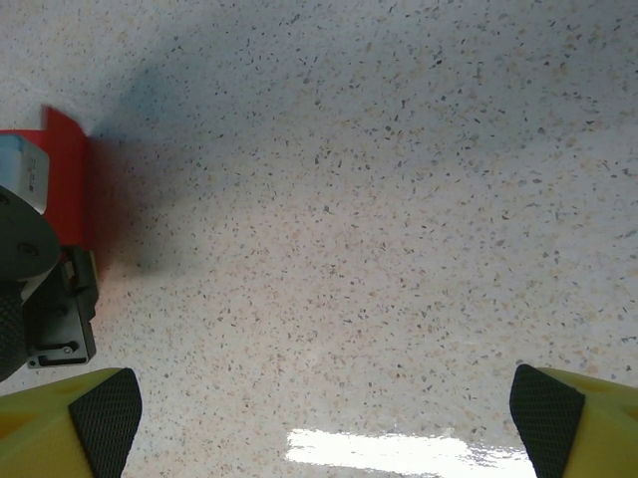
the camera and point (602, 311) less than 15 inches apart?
Yes
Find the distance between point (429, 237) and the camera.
~21.1 centimeters
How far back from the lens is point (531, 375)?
~8.5 centimeters
